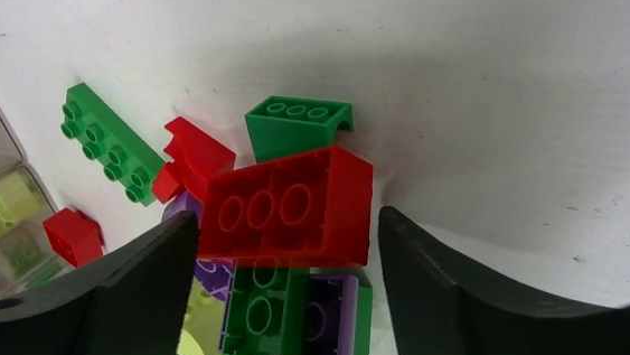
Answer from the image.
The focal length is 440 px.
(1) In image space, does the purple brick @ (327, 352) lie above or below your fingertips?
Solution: below
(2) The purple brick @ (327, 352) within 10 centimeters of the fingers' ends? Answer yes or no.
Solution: yes
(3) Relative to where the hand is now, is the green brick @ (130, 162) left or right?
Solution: left
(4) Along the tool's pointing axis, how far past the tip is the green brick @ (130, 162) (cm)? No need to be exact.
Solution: 6 centimeters
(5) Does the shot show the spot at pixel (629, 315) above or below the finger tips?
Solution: below
